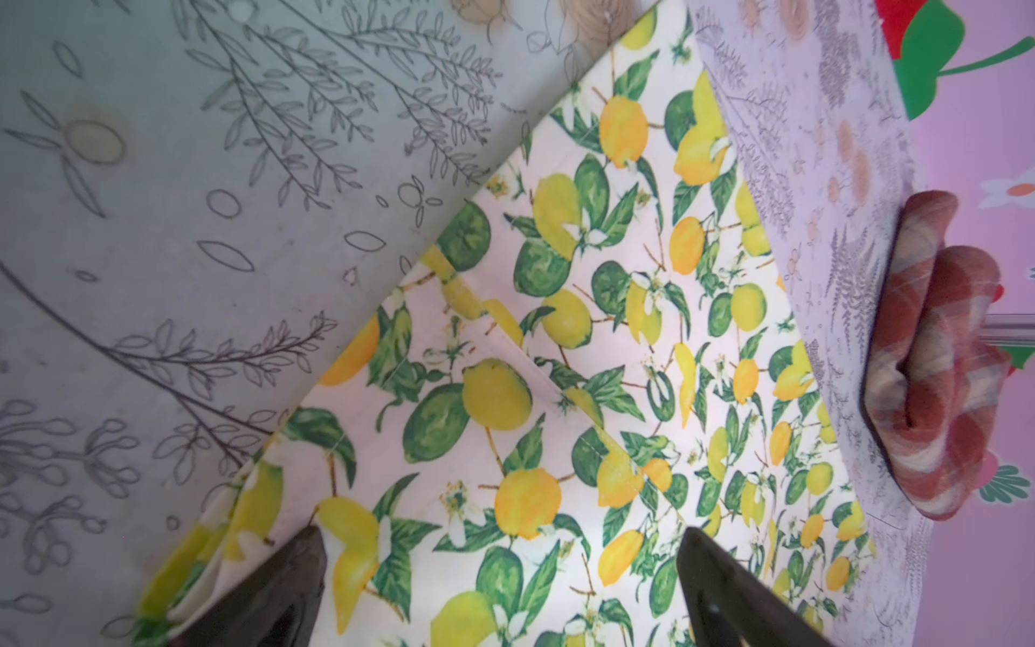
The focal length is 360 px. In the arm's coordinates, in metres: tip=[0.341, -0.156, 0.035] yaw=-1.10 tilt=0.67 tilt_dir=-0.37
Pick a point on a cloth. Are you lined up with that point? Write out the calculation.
Cloth: at (914, 349)
Going straight down, the gripper lands at: (461, 509)
Offset right in the image ≈ 0.403 m
Offset up in the image ≈ 0.035 m
Image right, in the arm's axes = (cos(yaw), sin(yaw)) = (cos(-1.10), sin(-1.10)) = (0.454, -0.891)
Image up, in the arm's axes = (-sin(yaw), cos(yaw)) = (0.891, 0.454)
Move = offset right × image right + offset up × image up = 0.403 × (0.454, -0.891) + 0.035 × (0.891, 0.454) = (0.214, -0.343) m
New position = tip + move = (0.341, -0.156) + (0.214, -0.343) = (0.555, -0.499) m
Distance to move = √(0.214² + (-0.343)²) = 0.404 m
Lined up (within 0.02 m)? 0.404 ≥ 0.02, so no
